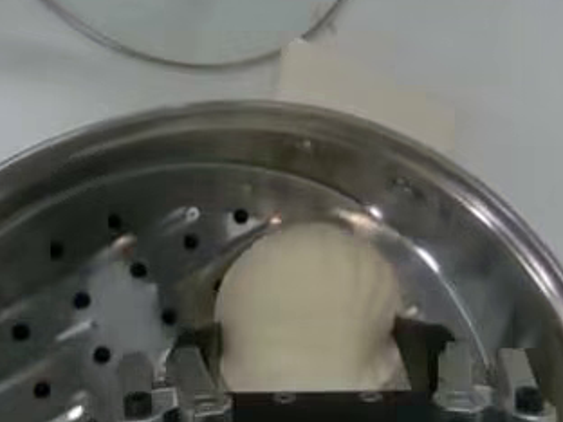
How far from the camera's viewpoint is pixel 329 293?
0.737ft

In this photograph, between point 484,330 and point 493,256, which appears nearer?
point 493,256

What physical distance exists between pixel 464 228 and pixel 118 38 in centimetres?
27.7

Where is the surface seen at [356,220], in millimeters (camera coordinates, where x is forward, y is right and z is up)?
(256, 32, -4)

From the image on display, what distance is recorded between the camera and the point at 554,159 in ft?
1.650

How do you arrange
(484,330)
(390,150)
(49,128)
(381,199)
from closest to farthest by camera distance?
(390,150), (381,199), (484,330), (49,128)

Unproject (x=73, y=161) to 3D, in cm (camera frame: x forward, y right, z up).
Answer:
(21.6, -7.6, 1.8)

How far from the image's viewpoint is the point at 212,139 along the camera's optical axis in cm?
23.6

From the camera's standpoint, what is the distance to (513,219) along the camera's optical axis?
8.85 inches

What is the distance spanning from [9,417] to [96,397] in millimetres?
31

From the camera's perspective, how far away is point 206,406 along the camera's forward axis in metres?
0.151

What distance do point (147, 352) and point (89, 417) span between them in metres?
0.032

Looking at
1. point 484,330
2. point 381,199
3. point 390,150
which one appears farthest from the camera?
point 484,330

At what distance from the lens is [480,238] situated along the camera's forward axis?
0.231 metres

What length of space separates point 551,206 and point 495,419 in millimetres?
387

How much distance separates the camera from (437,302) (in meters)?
0.267

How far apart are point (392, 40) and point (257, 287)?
1.008ft

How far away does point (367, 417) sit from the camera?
15.4 cm

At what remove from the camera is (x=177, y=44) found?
16.22 inches

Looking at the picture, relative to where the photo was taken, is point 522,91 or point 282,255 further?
point 522,91

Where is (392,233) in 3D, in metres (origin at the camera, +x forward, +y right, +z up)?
(0.255, 0.048, -0.010)

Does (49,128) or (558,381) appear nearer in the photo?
(558,381)

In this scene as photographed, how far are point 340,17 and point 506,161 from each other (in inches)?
7.09
